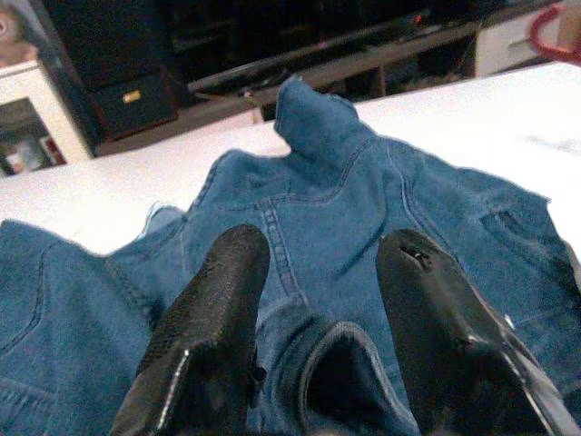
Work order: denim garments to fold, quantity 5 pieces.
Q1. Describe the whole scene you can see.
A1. A blue denim garment lies rumpled on a white surface, with two dark gripper fingers reaching over it from the bottom of the view. Behind the surface are dark furniture and shelving, blurry in the background. Part of a red curved object shows at the upper right.

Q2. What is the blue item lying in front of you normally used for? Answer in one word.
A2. Wearing

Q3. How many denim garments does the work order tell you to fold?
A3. The work order says to fold 5 pieces.

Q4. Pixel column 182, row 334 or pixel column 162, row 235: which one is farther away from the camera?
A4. pixel column 162, row 235

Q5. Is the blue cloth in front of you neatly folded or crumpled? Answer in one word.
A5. Crumpled

